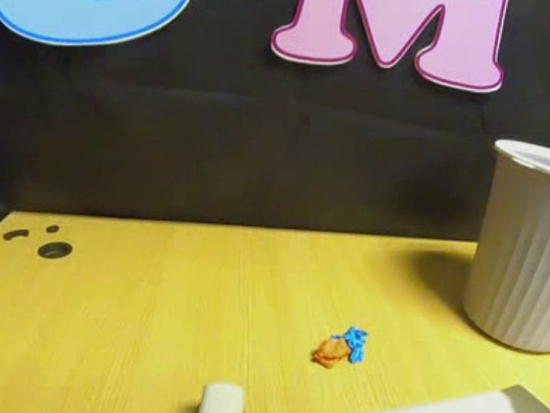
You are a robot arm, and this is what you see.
The z-distance from the camera to the surface at (358, 26) is 565 mm.
The z-distance from the camera to the surface at (290, 2) is 545 mm.
The z-distance from the camera to the surface at (198, 334) is 460 mm.
The z-distance from the camera to the surface at (184, 130) is 623 mm.
The z-distance from the camera to the surface at (453, 129) is 663 mm.
The z-distance from the camera to the surface at (447, 7) is 553 mm.
